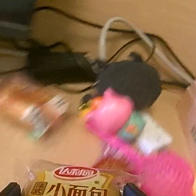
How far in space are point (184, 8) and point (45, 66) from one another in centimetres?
25.1

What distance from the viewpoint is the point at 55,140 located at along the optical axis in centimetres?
29.7

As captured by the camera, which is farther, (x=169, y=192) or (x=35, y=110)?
(x=35, y=110)

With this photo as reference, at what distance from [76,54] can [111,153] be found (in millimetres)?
192

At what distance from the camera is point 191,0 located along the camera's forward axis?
39.1 cm

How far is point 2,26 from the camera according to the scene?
27.3cm

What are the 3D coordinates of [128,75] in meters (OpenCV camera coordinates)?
(0.038, -0.028, 0.317)

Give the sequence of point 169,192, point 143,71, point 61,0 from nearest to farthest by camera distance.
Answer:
point 169,192, point 143,71, point 61,0

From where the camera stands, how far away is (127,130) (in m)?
0.30

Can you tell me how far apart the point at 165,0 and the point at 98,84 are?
0.20 m

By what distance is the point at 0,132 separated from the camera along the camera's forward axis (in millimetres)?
279

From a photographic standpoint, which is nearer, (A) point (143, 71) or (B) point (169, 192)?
(B) point (169, 192)

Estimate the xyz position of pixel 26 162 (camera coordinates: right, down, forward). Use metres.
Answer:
(-0.076, 0.068, 0.257)

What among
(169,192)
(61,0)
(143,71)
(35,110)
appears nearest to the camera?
(169,192)

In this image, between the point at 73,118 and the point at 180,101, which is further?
the point at 180,101

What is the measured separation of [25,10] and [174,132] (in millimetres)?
277

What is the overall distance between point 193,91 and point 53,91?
221 mm

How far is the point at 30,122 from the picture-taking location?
28.4 cm

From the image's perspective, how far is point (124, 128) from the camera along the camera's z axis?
0.30 meters

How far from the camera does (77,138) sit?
31.2 centimetres

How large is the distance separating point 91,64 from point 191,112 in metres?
0.18

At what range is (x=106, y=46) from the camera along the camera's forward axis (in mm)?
443

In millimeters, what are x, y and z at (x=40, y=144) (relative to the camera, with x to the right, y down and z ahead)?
(-66, 53, 286)
